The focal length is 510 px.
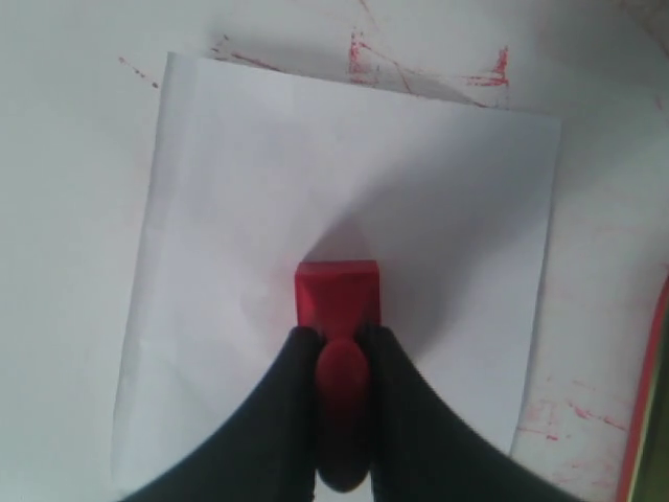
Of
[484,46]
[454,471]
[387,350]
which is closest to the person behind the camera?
[454,471]

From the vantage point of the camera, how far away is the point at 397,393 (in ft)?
0.282

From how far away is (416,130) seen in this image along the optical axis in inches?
5.17

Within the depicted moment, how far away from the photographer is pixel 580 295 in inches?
5.33

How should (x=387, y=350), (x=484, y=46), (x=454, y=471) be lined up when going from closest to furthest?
(x=454, y=471) → (x=387, y=350) → (x=484, y=46)

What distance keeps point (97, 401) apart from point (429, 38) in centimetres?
13.4

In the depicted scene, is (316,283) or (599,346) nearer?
(316,283)

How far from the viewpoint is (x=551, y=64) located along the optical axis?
0.128m

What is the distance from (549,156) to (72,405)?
0.147 m

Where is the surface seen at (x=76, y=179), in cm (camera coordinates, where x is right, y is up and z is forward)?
(-6.9, 1.3, 13.9)

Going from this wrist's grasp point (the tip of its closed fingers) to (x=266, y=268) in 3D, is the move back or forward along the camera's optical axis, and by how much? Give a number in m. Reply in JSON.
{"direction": "forward", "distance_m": 0.019}

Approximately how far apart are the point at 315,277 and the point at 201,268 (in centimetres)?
4.1

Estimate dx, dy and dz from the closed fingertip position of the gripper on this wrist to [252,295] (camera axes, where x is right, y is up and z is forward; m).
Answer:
(-0.024, 0.013, 0.020)

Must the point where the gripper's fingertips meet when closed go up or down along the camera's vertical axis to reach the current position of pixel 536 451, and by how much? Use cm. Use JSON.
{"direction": "down", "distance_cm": 2.9}

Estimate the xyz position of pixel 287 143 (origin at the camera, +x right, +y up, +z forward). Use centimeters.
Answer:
(-1.2, 2.2, 13.3)

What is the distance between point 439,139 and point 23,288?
0.397 ft

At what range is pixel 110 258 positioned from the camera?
0.141 m

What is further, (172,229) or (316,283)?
(172,229)

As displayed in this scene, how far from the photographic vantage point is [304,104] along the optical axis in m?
0.131

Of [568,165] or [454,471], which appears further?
[568,165]

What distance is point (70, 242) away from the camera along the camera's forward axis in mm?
142

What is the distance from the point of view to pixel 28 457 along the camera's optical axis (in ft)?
0.500

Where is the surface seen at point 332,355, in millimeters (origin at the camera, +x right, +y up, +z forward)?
(0, -23, 95)

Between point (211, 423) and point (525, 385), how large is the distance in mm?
87

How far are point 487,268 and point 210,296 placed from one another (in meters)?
0.075

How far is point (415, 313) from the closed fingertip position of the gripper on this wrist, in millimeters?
29

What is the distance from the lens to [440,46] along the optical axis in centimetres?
12.9
